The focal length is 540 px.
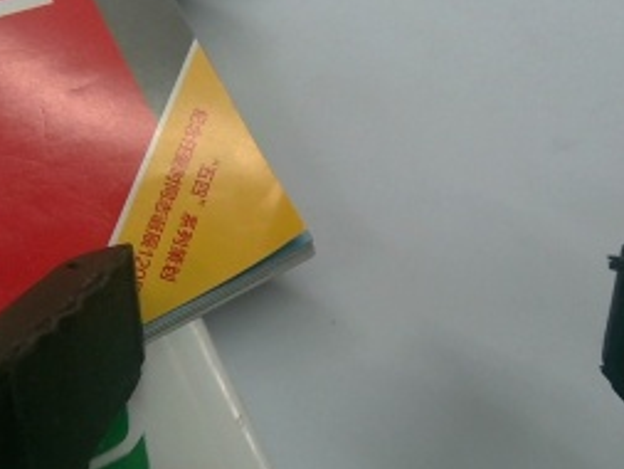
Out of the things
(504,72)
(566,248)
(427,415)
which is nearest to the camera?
(427,415)

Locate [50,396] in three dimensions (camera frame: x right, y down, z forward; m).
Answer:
(-0.031, 0.019, 0.064)

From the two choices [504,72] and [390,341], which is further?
[504,72]

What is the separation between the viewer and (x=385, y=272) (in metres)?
0.131

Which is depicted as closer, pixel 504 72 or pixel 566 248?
pixel 566 248

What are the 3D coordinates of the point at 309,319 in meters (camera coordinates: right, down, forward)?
(-0.001, 0.020, 0.124)

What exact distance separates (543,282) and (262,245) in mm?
73

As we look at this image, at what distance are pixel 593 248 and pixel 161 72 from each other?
0.115 m

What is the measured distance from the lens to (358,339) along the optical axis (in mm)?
124

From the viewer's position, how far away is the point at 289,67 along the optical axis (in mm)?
154

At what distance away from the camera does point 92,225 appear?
95 millimetres

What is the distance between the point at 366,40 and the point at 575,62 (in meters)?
0.067

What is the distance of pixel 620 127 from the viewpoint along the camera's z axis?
158mm

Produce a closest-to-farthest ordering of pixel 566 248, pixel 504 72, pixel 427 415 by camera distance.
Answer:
pixel 427 415 < pixel 566 248 < pixel 504 72

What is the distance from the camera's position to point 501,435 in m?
0.118

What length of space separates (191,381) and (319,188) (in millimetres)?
61

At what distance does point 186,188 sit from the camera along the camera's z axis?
0.332ft

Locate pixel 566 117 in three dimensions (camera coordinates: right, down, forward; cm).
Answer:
(7.5, -3.5, 15.7)

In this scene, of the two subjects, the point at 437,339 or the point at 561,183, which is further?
the point at 561,183

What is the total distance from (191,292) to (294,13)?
9.9 centimetres

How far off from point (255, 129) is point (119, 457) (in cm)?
8.6

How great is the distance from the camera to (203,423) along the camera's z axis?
0.317 feet

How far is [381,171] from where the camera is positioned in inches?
5.63
